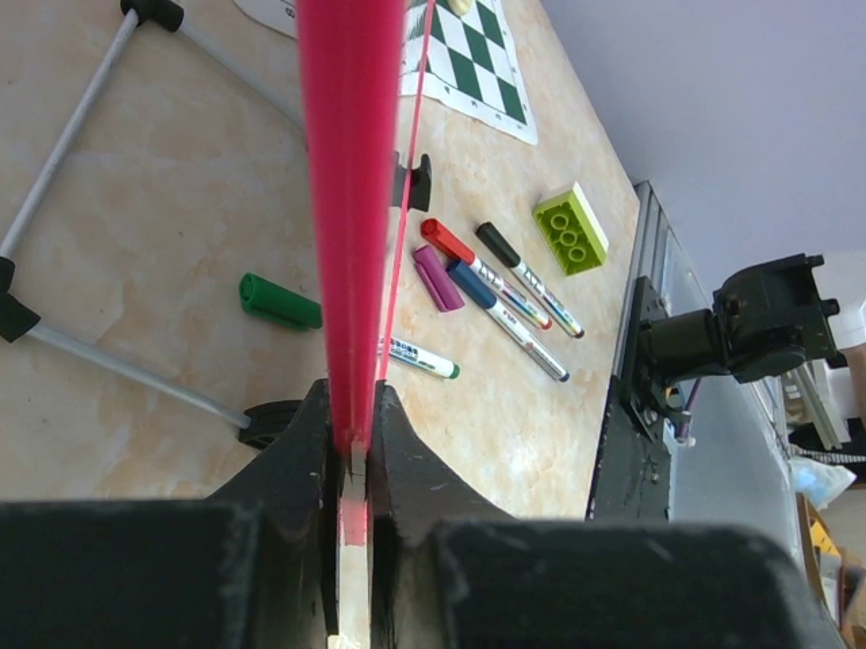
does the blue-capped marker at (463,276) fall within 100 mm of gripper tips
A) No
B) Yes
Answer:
A) No
